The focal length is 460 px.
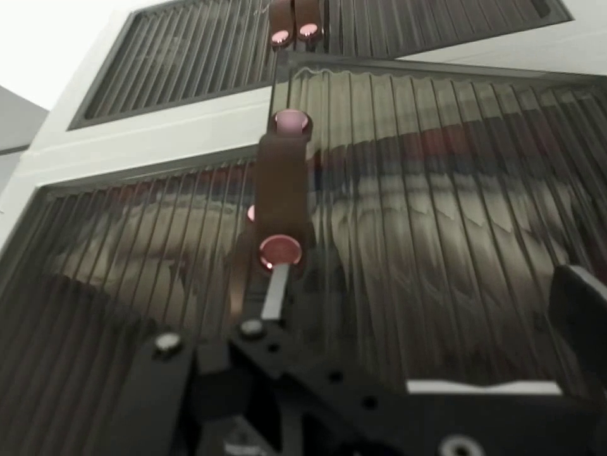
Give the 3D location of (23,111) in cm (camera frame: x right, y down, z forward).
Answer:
(-68.8, -28.8, 119.3)

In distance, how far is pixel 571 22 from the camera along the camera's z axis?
0.301 metres

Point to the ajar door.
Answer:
(434, 159)

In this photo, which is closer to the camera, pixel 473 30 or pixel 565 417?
pixel 565 417

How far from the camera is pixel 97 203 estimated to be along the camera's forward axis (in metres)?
0.346

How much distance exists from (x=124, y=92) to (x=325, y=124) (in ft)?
0.713

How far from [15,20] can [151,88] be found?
323 millimetres

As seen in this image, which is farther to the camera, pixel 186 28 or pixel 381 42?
pixel 186 28

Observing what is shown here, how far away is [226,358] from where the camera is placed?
11.2 centimetres

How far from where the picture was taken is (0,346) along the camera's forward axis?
0.948 ft

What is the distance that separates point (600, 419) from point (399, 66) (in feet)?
0.926

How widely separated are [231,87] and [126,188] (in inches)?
4.58

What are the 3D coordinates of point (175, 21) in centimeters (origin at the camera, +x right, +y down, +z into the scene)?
(-13.3, -21.6, 49.6)

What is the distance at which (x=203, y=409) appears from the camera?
0.366ft

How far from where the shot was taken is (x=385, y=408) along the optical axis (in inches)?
3.25

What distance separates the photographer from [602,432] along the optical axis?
7.4 centimetres

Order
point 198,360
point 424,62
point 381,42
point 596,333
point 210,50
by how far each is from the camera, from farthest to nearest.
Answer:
point 210,50 → point 381,42 → point 424,62 → point 596,333 → point 198,360

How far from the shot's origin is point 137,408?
3.57 inches
